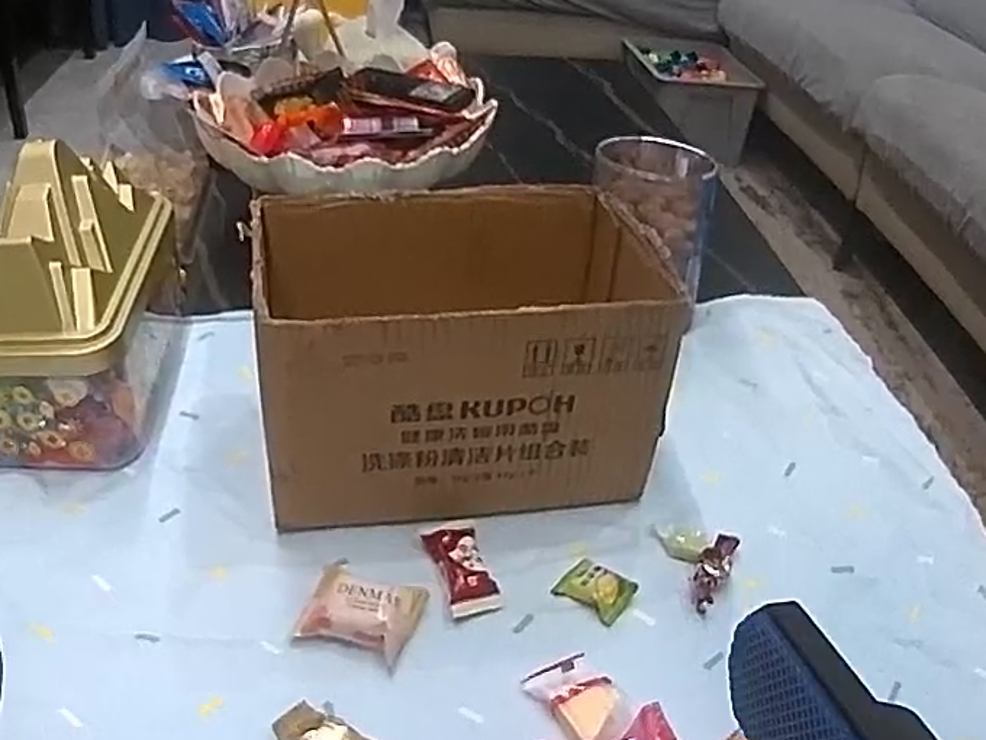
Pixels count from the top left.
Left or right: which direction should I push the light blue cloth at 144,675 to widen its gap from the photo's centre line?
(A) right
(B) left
B
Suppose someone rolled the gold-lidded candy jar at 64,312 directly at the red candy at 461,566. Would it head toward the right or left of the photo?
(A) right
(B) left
A
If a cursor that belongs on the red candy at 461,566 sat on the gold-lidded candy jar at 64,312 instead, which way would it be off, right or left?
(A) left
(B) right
A
